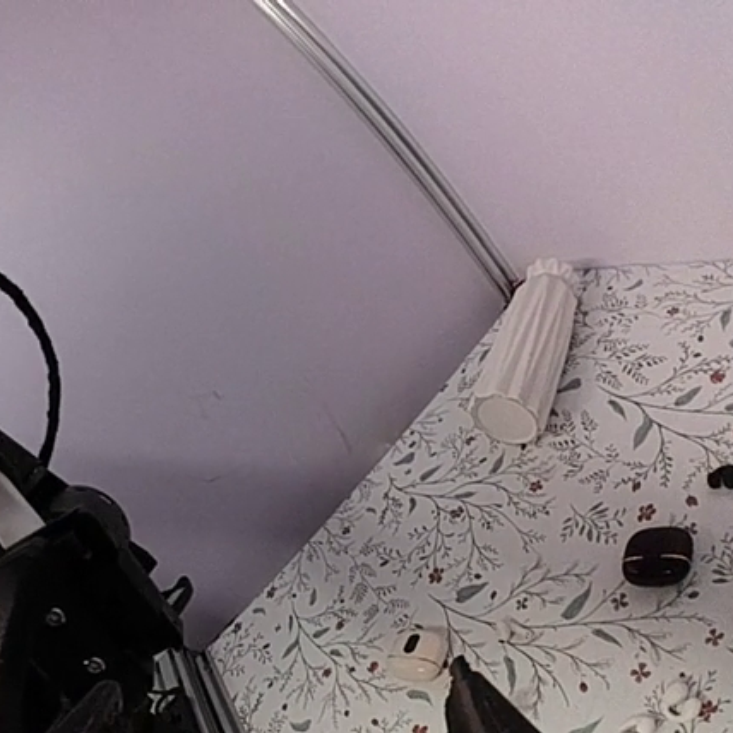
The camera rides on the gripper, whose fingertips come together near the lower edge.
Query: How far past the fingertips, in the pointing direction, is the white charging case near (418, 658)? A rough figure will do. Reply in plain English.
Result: In the pointing direction, the distance still to close between the jaws and the white charging case near (418, 658) is 25 cm.
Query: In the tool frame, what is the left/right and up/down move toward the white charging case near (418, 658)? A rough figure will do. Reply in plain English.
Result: The sideways and vertical offset from the gripper's axis to the white charging case near (418, 658) is 11 cm right and 28 cm down.
